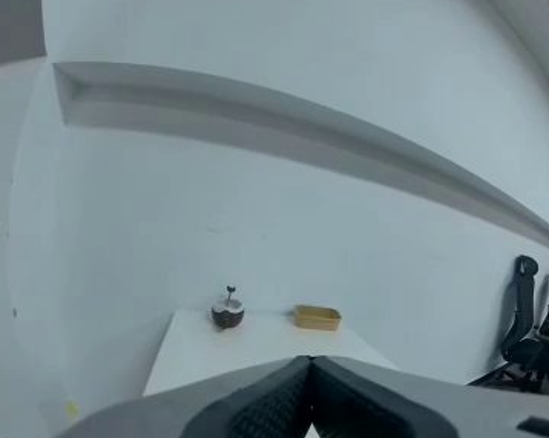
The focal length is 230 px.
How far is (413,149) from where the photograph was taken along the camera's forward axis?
0.835 metres

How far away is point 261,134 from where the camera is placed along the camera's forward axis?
81.9 cm

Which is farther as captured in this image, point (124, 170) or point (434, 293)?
point (434, 293)

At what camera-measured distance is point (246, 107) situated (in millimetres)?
804

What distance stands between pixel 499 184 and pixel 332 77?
109.2 centimetres

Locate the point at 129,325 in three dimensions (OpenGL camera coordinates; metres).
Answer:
(-0.534, -0.368, -0.731)

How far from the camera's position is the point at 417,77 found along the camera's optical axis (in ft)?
2.590

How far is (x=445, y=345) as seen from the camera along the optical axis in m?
1.059

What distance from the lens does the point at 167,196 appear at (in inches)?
29.94

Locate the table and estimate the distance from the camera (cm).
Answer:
(200, 345), 55.6 cm

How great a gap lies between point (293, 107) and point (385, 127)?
33.2cm

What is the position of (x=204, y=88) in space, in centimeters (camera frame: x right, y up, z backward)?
(-23.1, 42.4, -70.8)

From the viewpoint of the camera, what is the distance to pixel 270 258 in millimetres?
833

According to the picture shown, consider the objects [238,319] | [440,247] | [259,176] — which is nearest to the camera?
[238,319]

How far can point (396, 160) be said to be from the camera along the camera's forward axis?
939 millimetres

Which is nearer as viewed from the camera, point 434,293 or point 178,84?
point 178,84

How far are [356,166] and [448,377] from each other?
1.565m

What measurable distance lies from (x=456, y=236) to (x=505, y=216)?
63.6 cm
